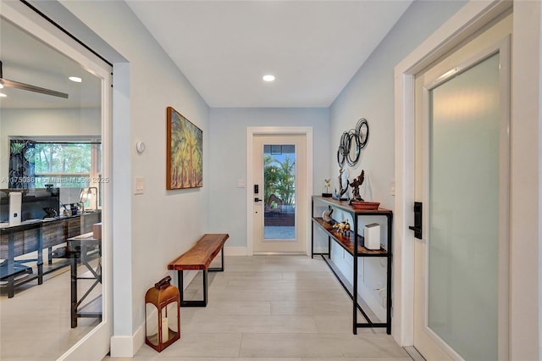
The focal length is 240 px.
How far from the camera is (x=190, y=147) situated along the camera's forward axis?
2.97 metres

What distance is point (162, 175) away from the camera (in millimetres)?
2225

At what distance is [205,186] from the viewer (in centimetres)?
383

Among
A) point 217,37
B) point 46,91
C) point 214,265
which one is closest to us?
point 46,91

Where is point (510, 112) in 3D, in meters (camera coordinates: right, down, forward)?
(1.06, -0.30, 1.06)

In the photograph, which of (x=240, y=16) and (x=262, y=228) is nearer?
(x=240, y=16)

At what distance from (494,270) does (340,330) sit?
1299 millimetres

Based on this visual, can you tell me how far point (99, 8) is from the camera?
4.50ft

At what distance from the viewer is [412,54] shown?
1.63 m

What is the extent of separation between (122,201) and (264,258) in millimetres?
2668

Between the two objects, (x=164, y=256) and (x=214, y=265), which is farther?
(x=214, y=265)

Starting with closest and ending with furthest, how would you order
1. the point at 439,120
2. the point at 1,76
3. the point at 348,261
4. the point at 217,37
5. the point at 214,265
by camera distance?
the point at 1,76 < the point at 439,120 < the point at 217,37 < the point at 348,261 < the point at 214,265

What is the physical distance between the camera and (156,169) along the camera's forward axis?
211 cm

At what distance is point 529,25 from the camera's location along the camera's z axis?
898 mm

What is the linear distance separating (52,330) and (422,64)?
9.31 feet

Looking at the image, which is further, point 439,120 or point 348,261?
point 348,261

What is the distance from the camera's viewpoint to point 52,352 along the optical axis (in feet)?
4.53

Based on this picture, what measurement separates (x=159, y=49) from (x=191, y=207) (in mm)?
1802

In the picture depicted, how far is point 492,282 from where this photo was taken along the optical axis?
3.85 feet

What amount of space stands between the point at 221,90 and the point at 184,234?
193 centimetres

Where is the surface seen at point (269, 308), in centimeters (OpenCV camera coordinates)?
(-1, 126, 235)

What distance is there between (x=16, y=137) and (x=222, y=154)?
9.68ft

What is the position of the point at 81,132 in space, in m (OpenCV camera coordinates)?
(-1.23, -0.31, 1.56)
